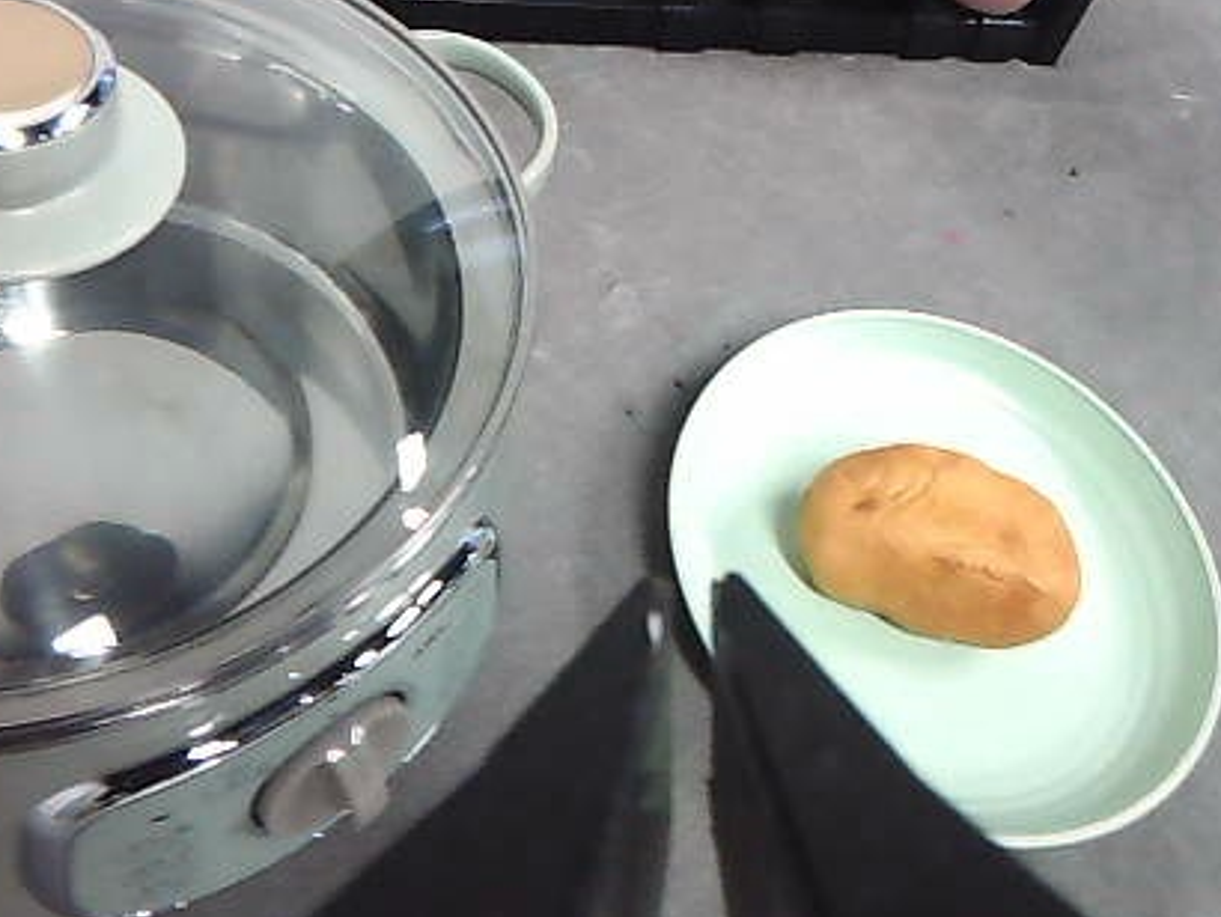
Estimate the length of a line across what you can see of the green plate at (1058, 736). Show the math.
Actual size ≈ 20.2 cm
Opposite edges: (710, 387), (1209, 728)
Apparent size = √((1209 − 710)² + (728 − 387)²) = 604 px
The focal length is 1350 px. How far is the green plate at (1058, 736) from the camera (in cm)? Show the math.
Depth = focal length × actual size ÷ apparent size = 1350 × 20.2 ÷ 604 = 45.1 cm
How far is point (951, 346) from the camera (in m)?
0.54
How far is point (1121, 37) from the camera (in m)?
0.73
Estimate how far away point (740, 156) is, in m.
0.60
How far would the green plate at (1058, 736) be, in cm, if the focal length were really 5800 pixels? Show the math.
Depth = focal length × actual size ÷ apparent size = 5800 × 20.2 ÷ 604 = 194.0 cm
